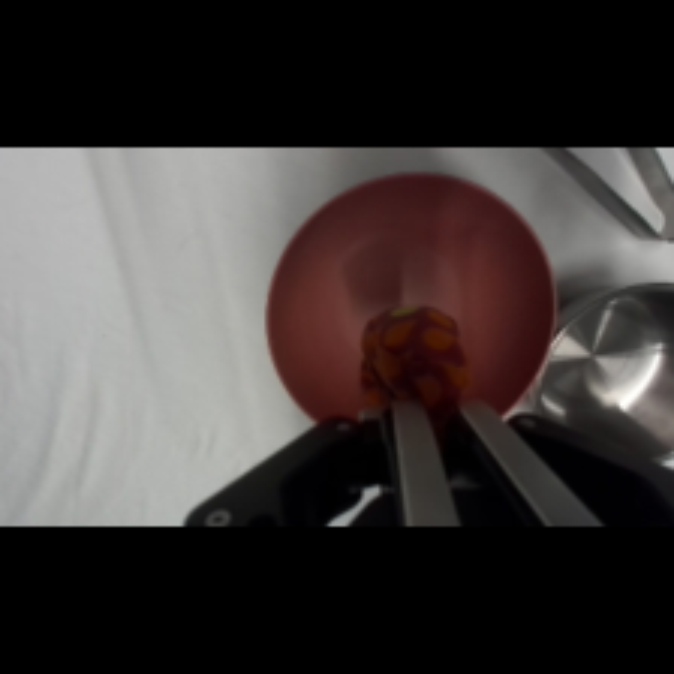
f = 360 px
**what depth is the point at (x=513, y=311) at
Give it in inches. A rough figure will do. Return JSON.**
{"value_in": 10}

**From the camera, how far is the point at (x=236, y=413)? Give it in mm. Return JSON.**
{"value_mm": 306}

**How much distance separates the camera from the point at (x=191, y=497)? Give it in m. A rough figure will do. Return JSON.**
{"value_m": 0.33}

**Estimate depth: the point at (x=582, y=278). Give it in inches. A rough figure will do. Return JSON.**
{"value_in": 10}

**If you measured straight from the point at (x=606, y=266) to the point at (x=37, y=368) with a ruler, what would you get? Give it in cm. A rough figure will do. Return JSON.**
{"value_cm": 45}

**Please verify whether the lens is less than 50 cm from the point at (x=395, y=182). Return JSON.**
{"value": true}

